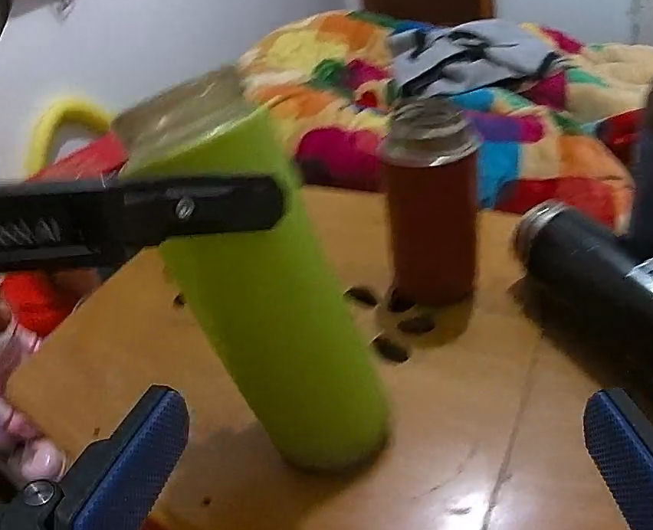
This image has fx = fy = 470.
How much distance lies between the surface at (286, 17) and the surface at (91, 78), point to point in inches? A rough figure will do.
48
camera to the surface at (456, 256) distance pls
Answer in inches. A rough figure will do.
11
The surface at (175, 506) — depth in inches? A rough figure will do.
9
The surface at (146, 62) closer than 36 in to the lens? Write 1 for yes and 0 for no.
0
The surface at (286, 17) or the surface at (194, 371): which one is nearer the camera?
surface at (194, 371)
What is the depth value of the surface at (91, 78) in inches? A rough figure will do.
52
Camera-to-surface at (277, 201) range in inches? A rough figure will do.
6
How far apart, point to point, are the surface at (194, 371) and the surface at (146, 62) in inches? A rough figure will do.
62
